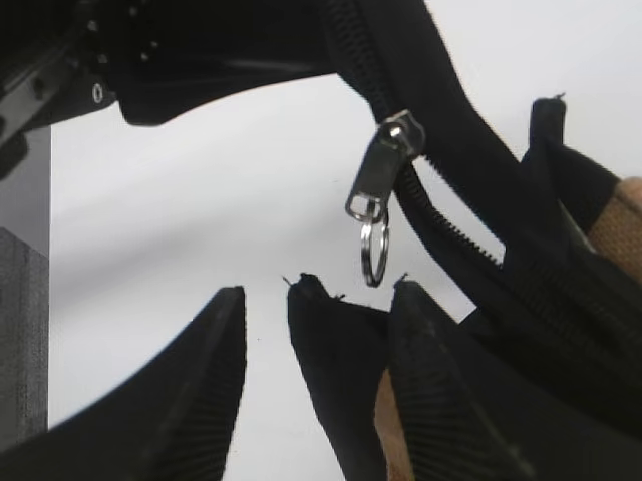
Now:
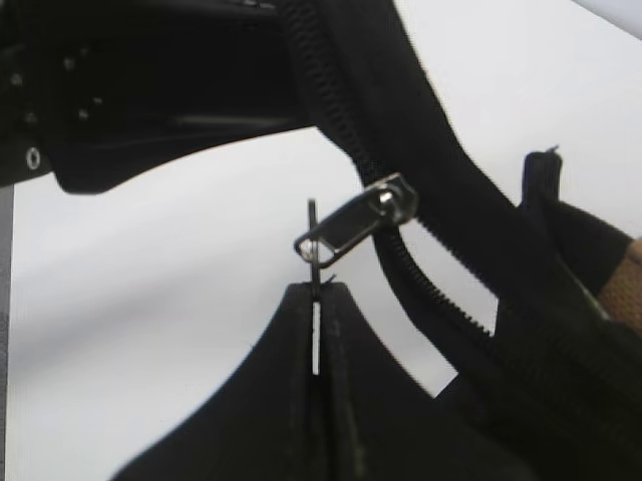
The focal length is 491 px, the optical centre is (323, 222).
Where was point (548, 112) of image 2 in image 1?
[574, 71]
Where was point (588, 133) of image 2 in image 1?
[613, 94]
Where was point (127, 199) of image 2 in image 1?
[159, 148]
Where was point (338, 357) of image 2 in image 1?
on the gripper
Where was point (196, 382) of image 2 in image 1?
hidden
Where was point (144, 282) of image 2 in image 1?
[175, 225]
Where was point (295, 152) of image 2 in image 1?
[320, 106]
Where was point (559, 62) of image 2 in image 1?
[590, 21]
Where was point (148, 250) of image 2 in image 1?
[179, 196]
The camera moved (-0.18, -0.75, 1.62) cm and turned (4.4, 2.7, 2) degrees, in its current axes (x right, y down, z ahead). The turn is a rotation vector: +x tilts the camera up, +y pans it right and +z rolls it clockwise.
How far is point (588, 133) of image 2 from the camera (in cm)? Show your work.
In image 1: (613, 94)
Lens distortion: small
Without the rotation = (613, 94) rotated by (-4.4, -2.7, -2) degrees = (574, 127)
Parallax in x = 574 − 588 = -14 px
Pixels from centre = 574 − 323 = 251 px
Depth = (focal length × move right − pixels from centre × move ahead) / parallax = (491 × (-0.18) − 251 × 1.62) / (-14) = (-88.38 − 406.62) / (-14) = -495 / (-14) = 35.4 cm
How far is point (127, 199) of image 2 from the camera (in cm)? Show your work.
In image 1: (159, 148)
Lens distortion: small
Without the rotation = (159, 148) rotated by (-4.4, -2.7, -2) degrees = (132, 191)
Parallax in y = 191 − 199 = -8 px, too small to triangulate
Depth ≈ 43.4 cm
